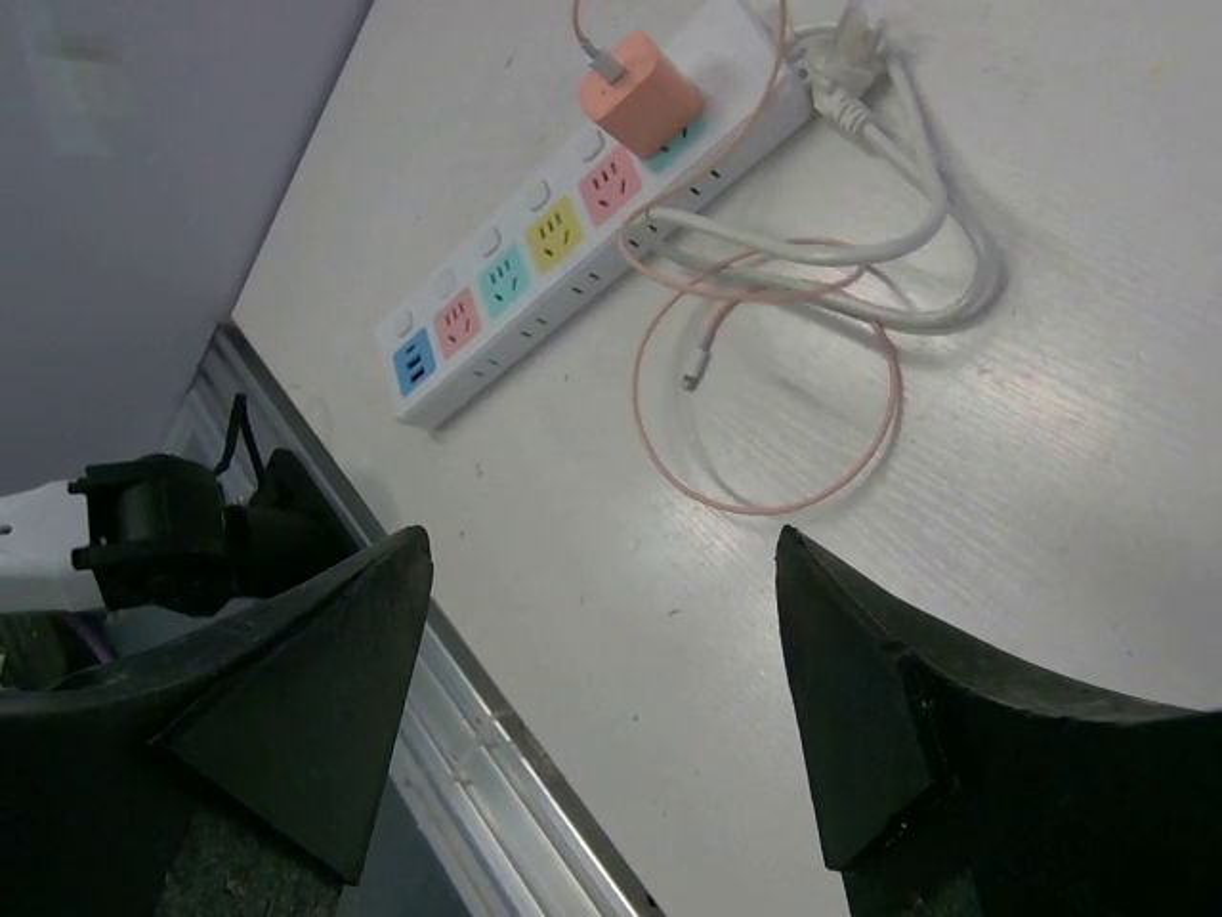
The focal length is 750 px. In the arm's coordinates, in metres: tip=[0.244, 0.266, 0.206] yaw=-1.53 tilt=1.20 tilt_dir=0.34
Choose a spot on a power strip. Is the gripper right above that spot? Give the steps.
Power strip: at (545, 256)
Where the gripper would land: (915, 587)
Gap right in the picture ≈ -0.174 m
Gap up in the picture ≈ 0.183 m
Picture right, in the arm's axes = (cos(yaw), sin(yaw)) = (cos(-1.53), sin(-1.53)) = (0.041, -0.999)
Picture up, in the arm's axes = (-sin(yaw), cos(yaw)) = (0.999, 0.041)
Move = gap right * picture right + gap up * picture up = -0.174 * (0.041, -0.999) + 0.183 * (0.999, 0.041) = (0.176, 0.181) m
Goal = tip + move = (0.244, 0.266) + (0.176, 0.181) = (0.420, 0.447) m
Distance to move = sqrt(0.176^2 + 0.181^2) = 0.252 m
Lined up (within 0.02 m)? 0.252 >= 0.02, so no
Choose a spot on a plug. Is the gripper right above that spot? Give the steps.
Plug: at (642, 106)
Where the gripper would land: (915, 587)
Gap right in the picture ≈ -0.086 m
Gap up in the picture ≈ 0.221 m
Picture right, in the arm's axes = (cos(yaw), sin(yaw)) = (cos(-1.53), sin(-1.53)) = (0.041, -0.999)
Picture up, in the arm's axes = (-sin(yaw), cos(yaw)) = (0.999, 0.041)
Move = gap right * picture right + gap up * picture up = -0.086 * (0.041, -0.999) + 0.221 * (0.999, 0.041) = (0.217, 0.095) m
Goal = tip + move = (0.244, 0.266) + (0.217, 0.095) = (0.461, 0.361) m
Distance to move = sqrt(0.217^2 + 0.095^2) = 0.237 m
Lined up (within 0.02 m)? 0.237 >= 0.02, so no
